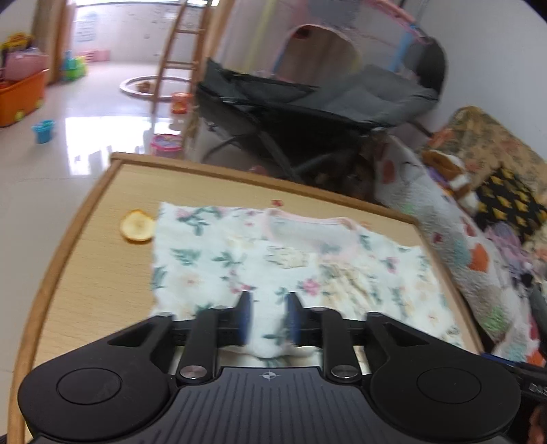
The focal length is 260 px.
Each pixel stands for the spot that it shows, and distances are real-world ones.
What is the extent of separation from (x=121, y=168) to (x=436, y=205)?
3.226 feet

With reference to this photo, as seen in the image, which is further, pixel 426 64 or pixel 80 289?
pixel 426 64

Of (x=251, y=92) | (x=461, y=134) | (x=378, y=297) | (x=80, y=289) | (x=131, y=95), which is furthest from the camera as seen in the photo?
(x=131, y=95)

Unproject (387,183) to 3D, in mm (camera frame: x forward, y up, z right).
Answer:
(1063, 238, 534)

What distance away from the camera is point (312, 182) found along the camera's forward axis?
4.444ft

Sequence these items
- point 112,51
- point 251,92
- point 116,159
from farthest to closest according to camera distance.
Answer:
point 112,51 > point 251,92 > point 116,159

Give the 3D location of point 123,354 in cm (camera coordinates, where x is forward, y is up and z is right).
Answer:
(6.1, -3.5, -4.4)

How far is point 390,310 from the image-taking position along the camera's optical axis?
0.222 m

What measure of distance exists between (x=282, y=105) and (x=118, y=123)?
122.6 cm

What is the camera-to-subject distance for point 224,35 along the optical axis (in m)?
1.333

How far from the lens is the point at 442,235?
0.798m

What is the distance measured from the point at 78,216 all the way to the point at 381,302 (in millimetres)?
305

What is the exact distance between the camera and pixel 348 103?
910 millimetres

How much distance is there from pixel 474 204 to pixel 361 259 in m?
1.017

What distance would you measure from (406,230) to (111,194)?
428 mm

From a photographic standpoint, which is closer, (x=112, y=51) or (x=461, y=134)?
(x=461, y=134)

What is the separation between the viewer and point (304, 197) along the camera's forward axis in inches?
13.59

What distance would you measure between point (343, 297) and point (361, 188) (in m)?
1.090

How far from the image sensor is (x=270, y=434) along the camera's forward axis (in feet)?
0.130

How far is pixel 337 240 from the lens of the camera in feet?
0.944

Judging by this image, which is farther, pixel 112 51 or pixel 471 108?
pixel 112 51

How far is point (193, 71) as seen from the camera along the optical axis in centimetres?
151.5

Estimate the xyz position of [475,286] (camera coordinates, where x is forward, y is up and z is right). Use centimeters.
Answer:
(65.3, -17.5, 70.3)
